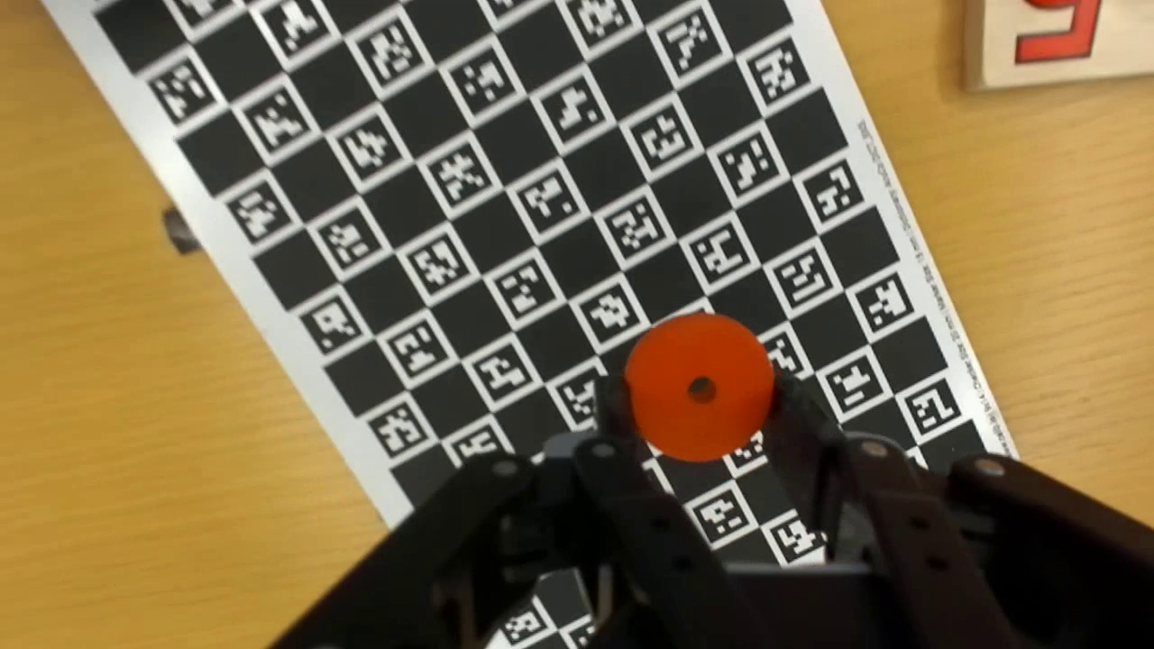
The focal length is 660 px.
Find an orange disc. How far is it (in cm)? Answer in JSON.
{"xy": [699, 370], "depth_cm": 16.2}
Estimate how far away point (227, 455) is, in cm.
24.6
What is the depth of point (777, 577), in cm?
9.5
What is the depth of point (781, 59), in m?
0.199
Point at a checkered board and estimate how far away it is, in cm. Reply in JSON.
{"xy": [482, 181], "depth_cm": 20.5}
